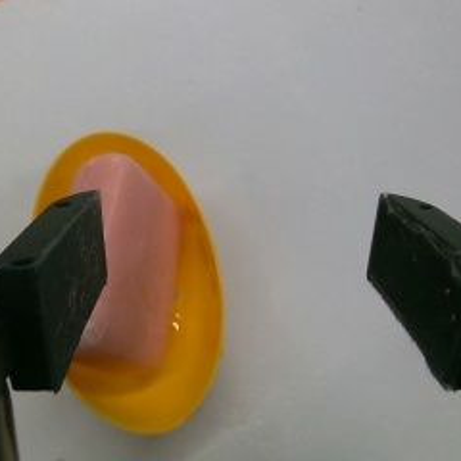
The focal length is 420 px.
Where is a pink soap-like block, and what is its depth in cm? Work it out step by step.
Position in the image: (125, 335)
Edge pixels: (124, 156), (129, 361)
Size in pixels = sqrt((129 - 124)**2 + (361 - 156)**2) = 205 px
Actual size ~ 8.0 cm
Depth = focal length * actual size / size in pixels = 420 * 8.0 / 205 = 16.4 cm
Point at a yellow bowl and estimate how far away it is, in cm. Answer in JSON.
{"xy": [145, 398], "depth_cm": 15.7}
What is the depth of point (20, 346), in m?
0.077
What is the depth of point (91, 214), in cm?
9.9
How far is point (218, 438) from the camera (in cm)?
18.8
